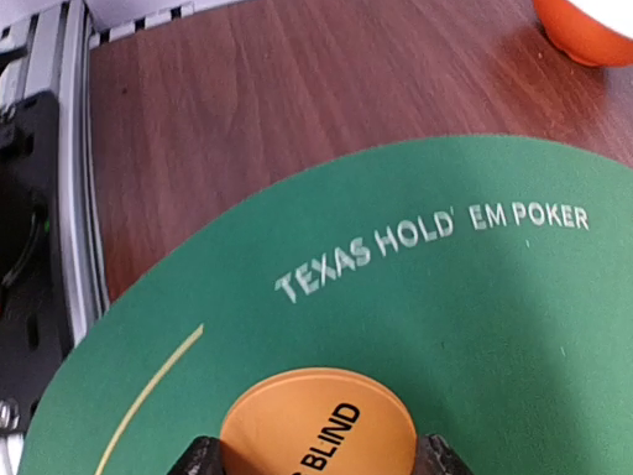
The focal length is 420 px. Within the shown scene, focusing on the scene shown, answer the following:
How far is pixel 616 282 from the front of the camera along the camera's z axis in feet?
0.580

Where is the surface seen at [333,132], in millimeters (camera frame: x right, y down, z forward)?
(9, -54, 211)

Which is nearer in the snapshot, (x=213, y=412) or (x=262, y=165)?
(x=213, y=412)

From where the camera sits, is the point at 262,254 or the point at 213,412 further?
the point at 262,254

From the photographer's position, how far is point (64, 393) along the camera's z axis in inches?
5.91

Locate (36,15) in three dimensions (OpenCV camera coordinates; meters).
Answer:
(-0.237, -0.188, 0.266)

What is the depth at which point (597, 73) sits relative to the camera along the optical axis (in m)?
0.242

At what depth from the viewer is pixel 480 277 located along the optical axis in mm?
178

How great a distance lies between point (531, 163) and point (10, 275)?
0.269m

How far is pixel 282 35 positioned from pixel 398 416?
0.761ft

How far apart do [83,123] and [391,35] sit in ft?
0.650

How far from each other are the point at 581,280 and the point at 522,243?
37 millimetres

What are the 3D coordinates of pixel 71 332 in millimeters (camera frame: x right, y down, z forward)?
(-112, 43, 166)

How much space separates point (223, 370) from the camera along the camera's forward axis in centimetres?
16.0

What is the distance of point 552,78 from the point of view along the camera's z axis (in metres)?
0.236

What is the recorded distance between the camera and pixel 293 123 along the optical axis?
0.214m

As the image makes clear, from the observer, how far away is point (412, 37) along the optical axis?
0.803 feet

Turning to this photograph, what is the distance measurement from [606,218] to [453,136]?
3.85 inches

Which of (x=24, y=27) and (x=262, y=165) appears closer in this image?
(x=262, y=165)

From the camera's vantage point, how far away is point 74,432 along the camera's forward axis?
14.4cm

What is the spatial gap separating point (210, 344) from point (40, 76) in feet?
0.740
